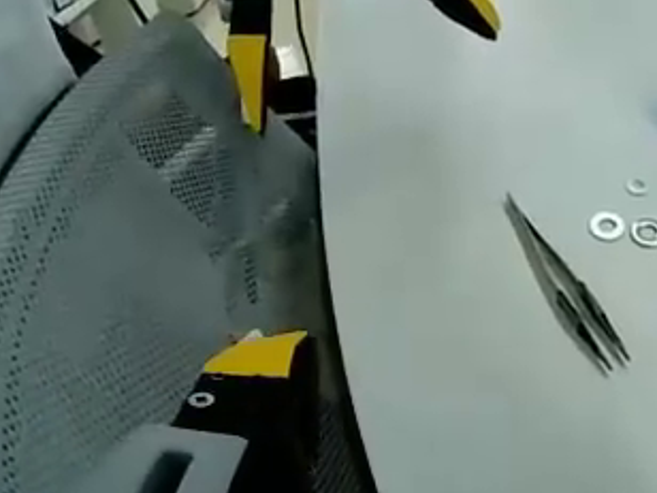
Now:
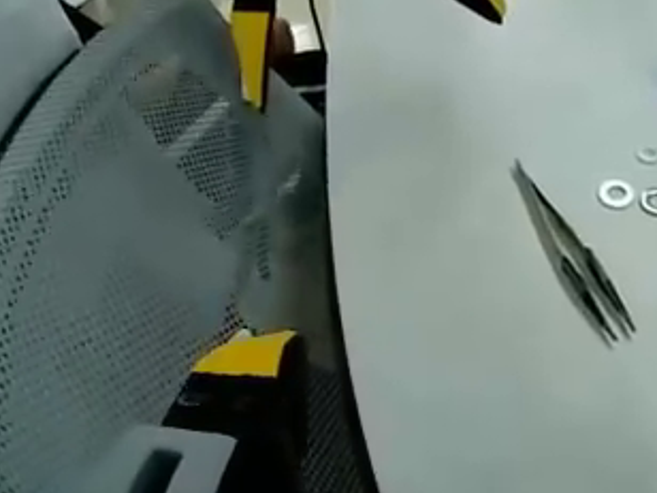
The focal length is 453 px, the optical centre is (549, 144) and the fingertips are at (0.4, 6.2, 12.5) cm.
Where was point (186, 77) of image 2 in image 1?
[175, 102]
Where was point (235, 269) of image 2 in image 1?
[225, 292]
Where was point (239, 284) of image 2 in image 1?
[233, 310]
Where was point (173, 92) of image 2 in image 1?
[163, 116]
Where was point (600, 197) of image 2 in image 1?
[591, 230]
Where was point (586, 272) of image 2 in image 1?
[581, 305]
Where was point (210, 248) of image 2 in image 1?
[205, 274]
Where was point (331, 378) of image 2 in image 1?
[331, 407]
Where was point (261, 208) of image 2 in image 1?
[250, 235]
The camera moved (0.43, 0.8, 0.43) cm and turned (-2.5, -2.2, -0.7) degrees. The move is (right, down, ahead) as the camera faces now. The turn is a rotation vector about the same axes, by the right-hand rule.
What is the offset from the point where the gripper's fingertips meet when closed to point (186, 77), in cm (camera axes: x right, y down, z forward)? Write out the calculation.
In image 1: (175, 102)
Lens distortion: too large to triangulate
Depth by eye: about 20.5 cm
Right of the camera: about -21.7 cm
Down from the camera: about -4.0 cm
From the fingertips = (right, down, depth) - fingertips = (-21.7, -4.0, 20.5) - (0.4, 6.2, 12.5) = (-22.1, -10.2, 8.0) cm
Between the fingers? no
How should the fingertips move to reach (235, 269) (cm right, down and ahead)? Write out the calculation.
In image 1: (225, 292)
Lens distortion: too large to triangulate
Depth by eye: about 19.2 cm
Right of the camera: about -16.7 cm
Down from the camera: about 6.7 cm
From the fingertips = (right, down, depth) - fingertips = (-16.7, 6.7, 19.2) - (0.4, 6.2, 12.5) = (-17.1, 0.5, 6.7) cm
Between the fingers? no
